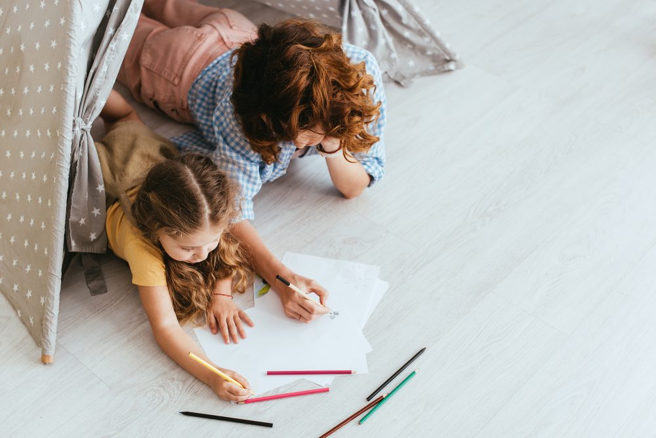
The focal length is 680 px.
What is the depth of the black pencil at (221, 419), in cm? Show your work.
Edges: (179, 412), (272, 425)
Physical size parallel to the image plane ≈ 16.3 cm
Size in pixels = √((272 - 179)² + (425 - 412)²) = 94 px
Depth = focal length × physical size / size in pixels = 680 × 16.3 / 94 = 117.9 cm
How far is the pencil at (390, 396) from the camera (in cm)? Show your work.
Edges: (358, 424), (416, 371)
Physical size parallel to the image plane ≈ 13.9 cm
Size in pixels = √((416 - 358)² + (424 - 371)²) = 79 px
Depth = focal length × physical size / size in pixels = 680 × 13.9 / 79 = 119.6 cm
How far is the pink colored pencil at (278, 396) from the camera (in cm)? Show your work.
Edges: (238, 402), (329, 389)
Physical size parallel to the image plane ≈ 16.4 cm
Size in pixels = √((329 - 238)² + (402 - 389)²) = 92 px
Depth = focal length × physical size / size in pixels = 680 × 16.4 / 92 = 121.2 cm
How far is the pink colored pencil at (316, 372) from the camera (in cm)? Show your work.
Edges: (265, 373), (356, 372)
Physical size parallel to the image plane ≈ 16.6 cm
Size in pixels = √((356 - 265)² + (373 - 372)²) = 91 px
Depth = focal length × physical size / size in pixels = 680 × 16.6 / 91 = 124.0 cm
